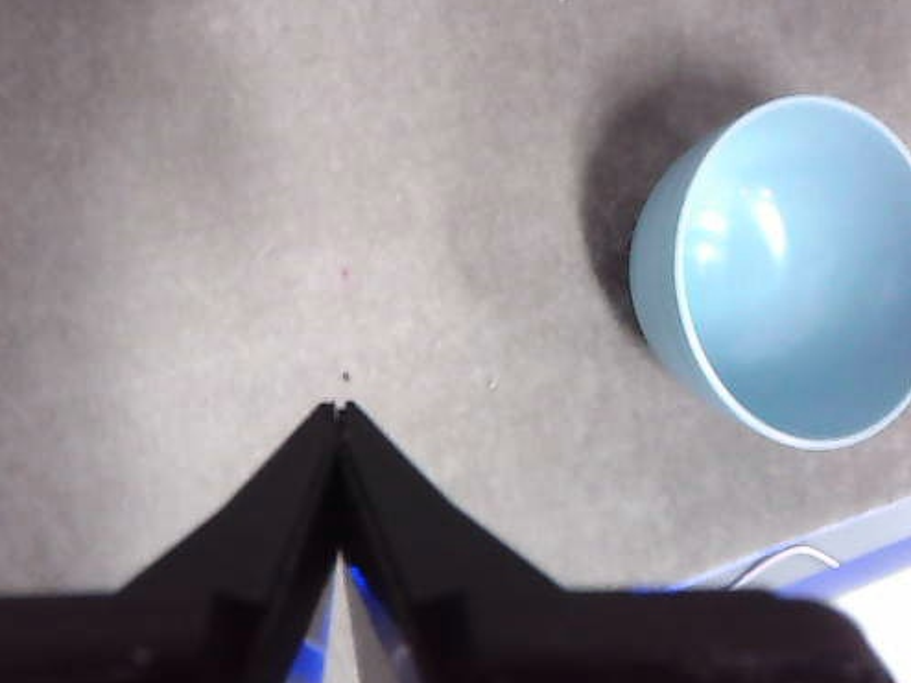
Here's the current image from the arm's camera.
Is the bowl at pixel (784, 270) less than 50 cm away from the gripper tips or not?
yes
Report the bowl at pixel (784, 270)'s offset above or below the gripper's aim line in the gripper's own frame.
down: 5.3 cm
